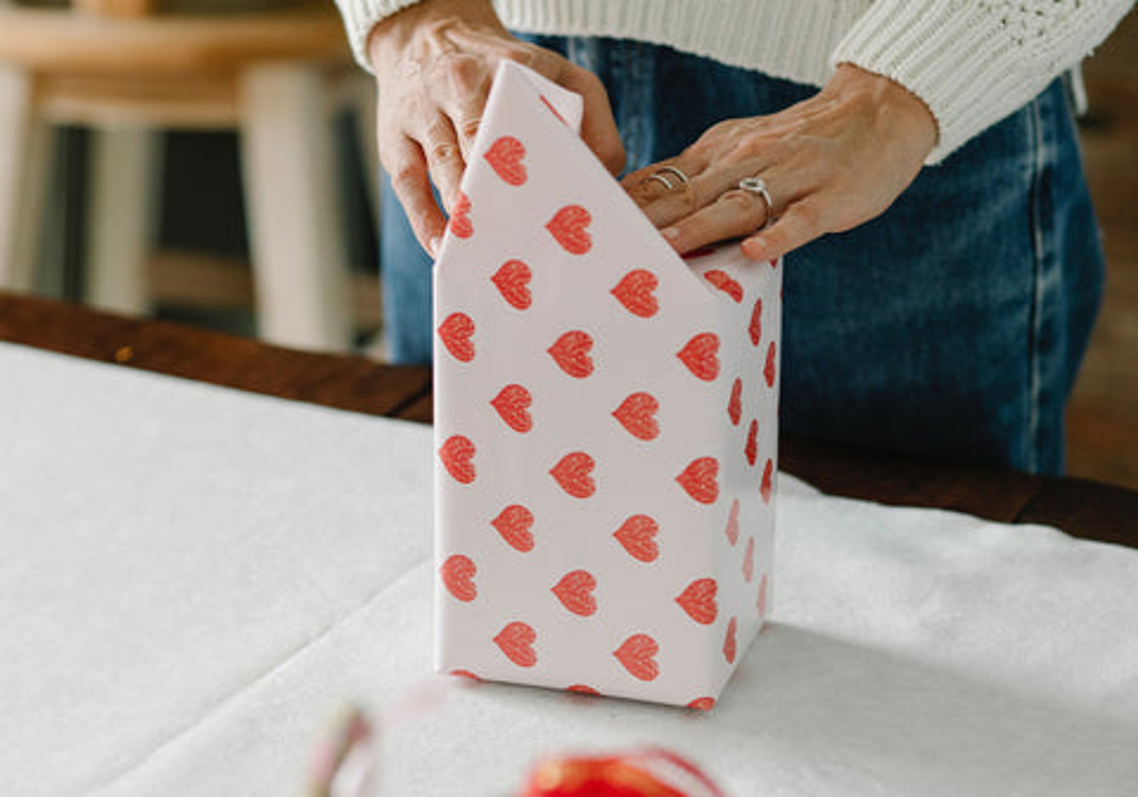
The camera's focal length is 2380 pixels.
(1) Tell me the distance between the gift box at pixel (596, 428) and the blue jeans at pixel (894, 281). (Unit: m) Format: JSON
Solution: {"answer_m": 0.42}
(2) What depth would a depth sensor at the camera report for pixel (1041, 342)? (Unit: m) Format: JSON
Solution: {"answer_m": 1.49}
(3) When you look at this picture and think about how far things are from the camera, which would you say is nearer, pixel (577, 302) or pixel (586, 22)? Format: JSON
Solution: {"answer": "pixel (577, 302)"}
